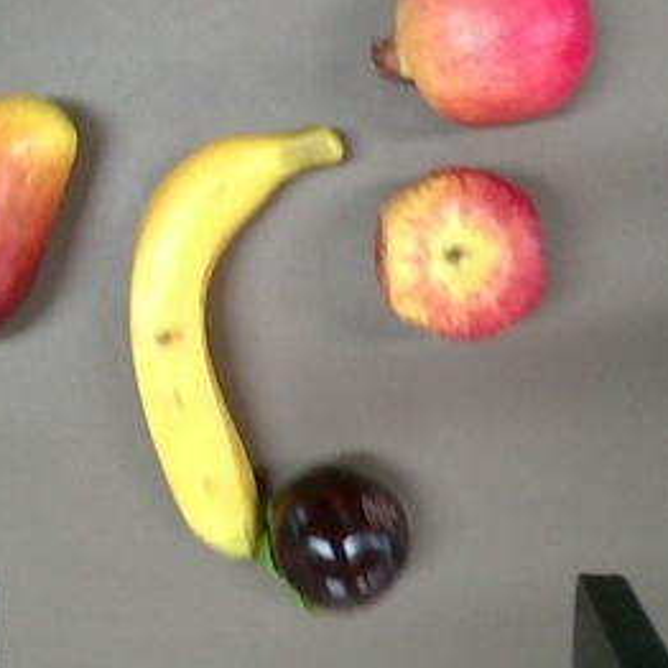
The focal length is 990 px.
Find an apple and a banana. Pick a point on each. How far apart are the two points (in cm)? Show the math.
Apple: pixel (457, 233), depth ≈ 37.6 cm
Banana: pixel (225, 182), depth ≈ 41.1 cm
Gap in the image plane ≈ 9.5 cm
Depth gap = 41.1 - 37.6 = 3.5 cm
Total distance = √(gap in the image plane² + depth gap²) = √(9.5² + 3.5²) = 10.1 cm
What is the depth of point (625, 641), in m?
0.13
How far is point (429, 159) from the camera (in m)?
0.44
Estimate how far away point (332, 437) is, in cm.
44.9
